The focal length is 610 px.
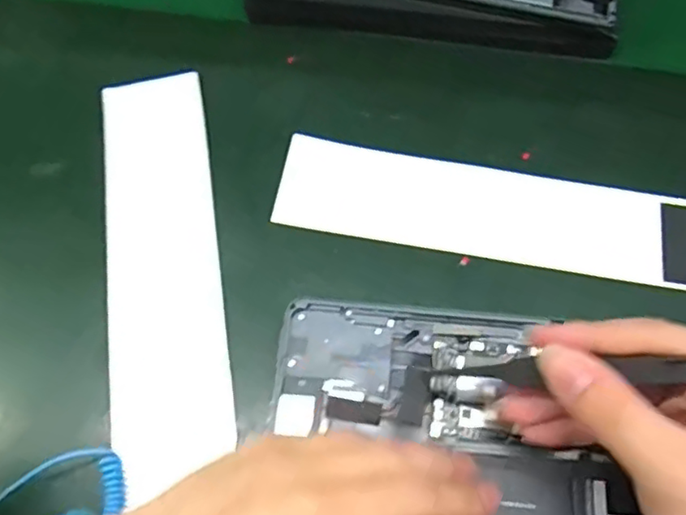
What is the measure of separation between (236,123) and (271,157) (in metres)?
0.032

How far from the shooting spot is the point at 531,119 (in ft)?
1.183

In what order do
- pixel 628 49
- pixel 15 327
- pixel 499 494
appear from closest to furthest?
pixel 499 494, pixel 628 49, pixel 15 327

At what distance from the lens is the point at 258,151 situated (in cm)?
35.6

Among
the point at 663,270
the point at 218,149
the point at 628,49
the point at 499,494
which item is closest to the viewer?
the point at 499,494

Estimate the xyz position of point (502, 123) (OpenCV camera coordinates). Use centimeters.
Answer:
(9.5, -8.1, 36.2)

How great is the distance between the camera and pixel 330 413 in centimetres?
27.5

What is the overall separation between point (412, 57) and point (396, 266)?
0.458 feet

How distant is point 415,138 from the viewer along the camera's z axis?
365mm

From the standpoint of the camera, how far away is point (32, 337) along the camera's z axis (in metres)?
0.851

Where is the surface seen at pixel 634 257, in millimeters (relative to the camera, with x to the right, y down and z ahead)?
(160, 0, 326)

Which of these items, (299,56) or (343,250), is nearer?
(343,250)

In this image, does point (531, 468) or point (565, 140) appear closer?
point (531, 468)

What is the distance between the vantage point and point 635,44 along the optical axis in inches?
15.84

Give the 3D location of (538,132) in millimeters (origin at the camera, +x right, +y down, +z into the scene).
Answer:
(117, -74, 359)

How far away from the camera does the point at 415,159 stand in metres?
0.360

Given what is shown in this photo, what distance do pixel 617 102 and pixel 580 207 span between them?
0.251ft

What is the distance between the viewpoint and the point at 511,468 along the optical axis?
26.3cm

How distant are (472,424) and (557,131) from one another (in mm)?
187

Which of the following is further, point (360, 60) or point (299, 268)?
point (360, 60)

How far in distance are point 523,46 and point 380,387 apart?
234mm

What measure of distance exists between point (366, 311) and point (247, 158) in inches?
4.83

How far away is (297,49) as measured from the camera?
39.0 centimetres
